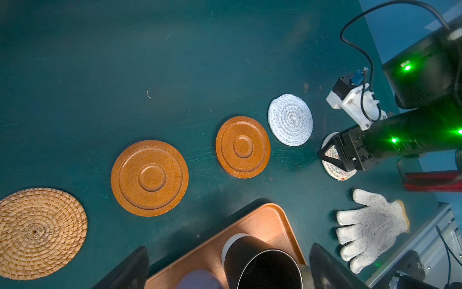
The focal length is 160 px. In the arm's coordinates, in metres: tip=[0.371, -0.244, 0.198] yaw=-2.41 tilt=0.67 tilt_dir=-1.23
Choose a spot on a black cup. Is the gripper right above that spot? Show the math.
Black cup: pixel (262, 265)
Where the gripper would land: (194, 207)
Gap right in the picture ~ 0.110 m
Gap up in the picture ~ -0.088 m
Picture right, in the arm's axes = (cos(yaw), sin(yaw)) = (cos(-2.41), sin(-2.41)) = (-0.744, -0.668)
Picture up, in the arm's axes = (-sin(yaw), cos(yaw)) = (0.668, -0.744)
Move = gap right * picture right + gap up * picture up = 0.110 * (-0.744, -0.668) + (-0.088) * (0.668, -0.744) = (-0.141, -0.008) m
Target = tip + move = (0.371, -0.244) + (-0.141, -0.008) = (0.230, -0.252) m
Length of the move = sqrt((-0.141)**2 + (-0.008)**2) = 0.141 m
Lined up (within 0.02 m)? 0.141 >= 0.02, so no
